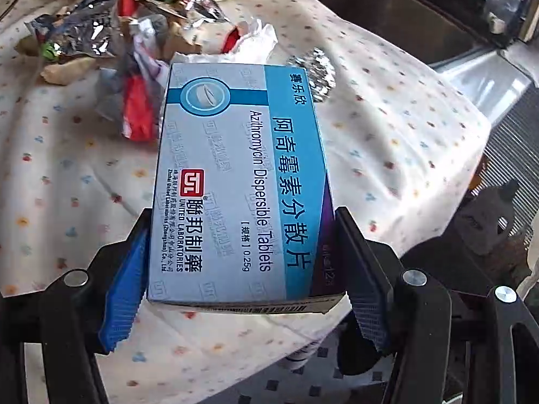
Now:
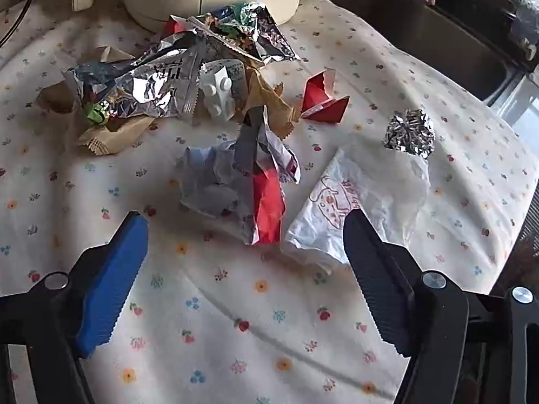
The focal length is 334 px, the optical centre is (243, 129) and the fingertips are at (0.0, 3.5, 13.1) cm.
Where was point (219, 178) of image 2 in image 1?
[114, 87]
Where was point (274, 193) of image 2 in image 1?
[140, 94]
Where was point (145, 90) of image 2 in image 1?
[82, 34]
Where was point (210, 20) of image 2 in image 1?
out of view
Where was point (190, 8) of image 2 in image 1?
out of view
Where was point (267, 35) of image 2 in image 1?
[200, 2]
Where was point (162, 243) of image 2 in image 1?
[78, 139]
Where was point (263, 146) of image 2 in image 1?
[133, 57]
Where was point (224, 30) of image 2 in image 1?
out of view
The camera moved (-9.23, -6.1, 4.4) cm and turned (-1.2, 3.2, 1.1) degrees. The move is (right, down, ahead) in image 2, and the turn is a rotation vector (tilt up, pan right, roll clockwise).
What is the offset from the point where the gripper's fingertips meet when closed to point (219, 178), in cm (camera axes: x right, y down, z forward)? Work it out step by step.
Same point in image 1: (114, 87)
Lens distortion: small
Without the rotation = (114, 87) rotated by (1.2, -3.2, -1.1) degrees = (91, 82)
Parallax in x = 91 − 219 = -128 px
Pixels from centre = 91 − 243 = -152 px
Depth = (focal length × move right − pixels from centre × move ahead) / parallax = (334 × (-9.23) − (-152) × 4.4) / (-128) = (-3082.82 − (-668.8)) / (-128) = -2414.02 / (-128) = 18.9 cm
Right of the camera = (x − centre x) × depth / focal length = (219 − 243) × 18.9 / 334 = -1.4 cm
Down from the camera = (y − centre y) × depth / focal length = (178 − 129) × 18.9 / 334 = 2.8 cm
Offset = (right, down, depth) − fingertips = (-1.4, 2.8, 18.9) − (0.0, 3.5, 13.1) = (-1.4, -0.7, 5.8) cm
Would closing now pinch that exact spot? no
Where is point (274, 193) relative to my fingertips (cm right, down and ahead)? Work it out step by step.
Same point in image 1: (140, 94)
Lens distortion: small
Without the rotation = (140, 94) rotated by (1.2, -3.2, -1.1) degrees = (118, 88)
Parallax in x = 118 − 274 = -156 px
Pixels from centre = 118 − 243 = -125 px
Depth = (focal length × move right − pixels from centre × move ahead) / parallax = (334 × (-9.23) − (-125) × 4.4) / (-156) = (-3082.82 − (-550)) / (-156) = -2532.82 / (-156) = 16.2 cm
Right of the camera = (x − centre x) × depth / focal length = (274 − 243) × 16.2 / 334 = 1.5 cm
Down from the camera = (y − centre y) × depth / focal length = (193 − 129) × 16.2 / 334 = 3.1 cm
Offset = (right, down, depth) − fingertips = (1.5, 3.1, 16.2) − (0.0, 3.5, 13.1) = (1.5, -0.4, 3.1) cm
Would closing now pinch that exact spot? no
